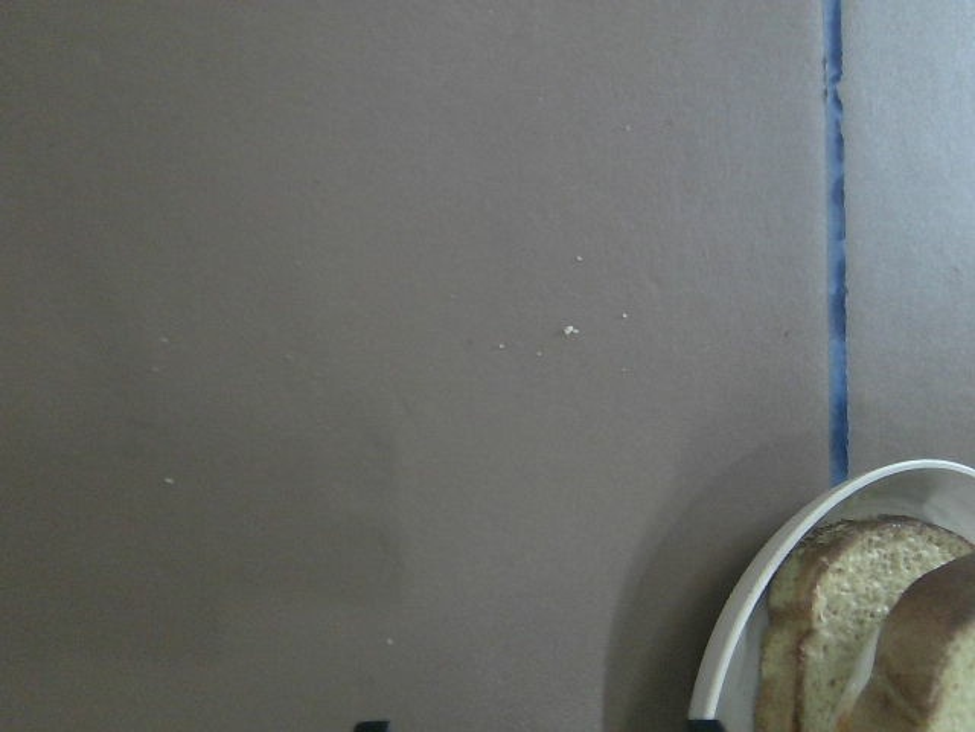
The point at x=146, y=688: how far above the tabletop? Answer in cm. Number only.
0.0
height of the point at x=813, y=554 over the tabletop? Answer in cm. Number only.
2.1
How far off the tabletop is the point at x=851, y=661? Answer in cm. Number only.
2.7
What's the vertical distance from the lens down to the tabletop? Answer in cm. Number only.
20.5
